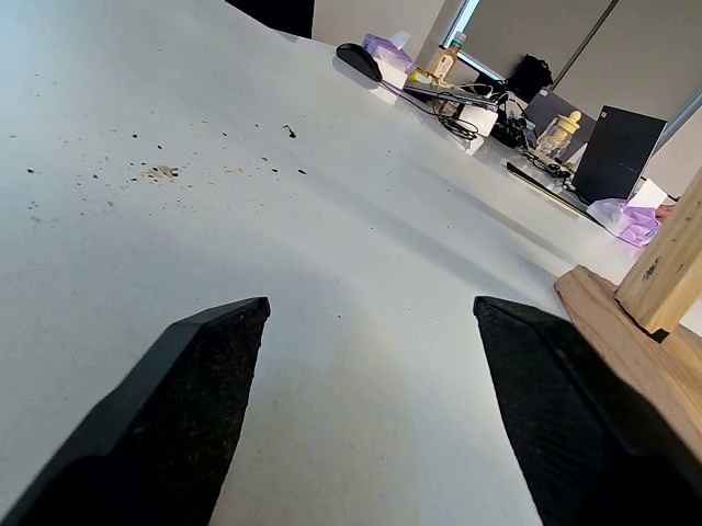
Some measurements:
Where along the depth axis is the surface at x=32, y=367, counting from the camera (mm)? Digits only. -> 86
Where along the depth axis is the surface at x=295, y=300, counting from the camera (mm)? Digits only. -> 142
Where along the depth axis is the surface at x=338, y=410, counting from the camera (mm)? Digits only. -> 116
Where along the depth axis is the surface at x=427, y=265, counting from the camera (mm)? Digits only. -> 218
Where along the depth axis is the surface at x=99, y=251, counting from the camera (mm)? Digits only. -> 117
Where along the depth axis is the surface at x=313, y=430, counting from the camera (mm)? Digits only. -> 107
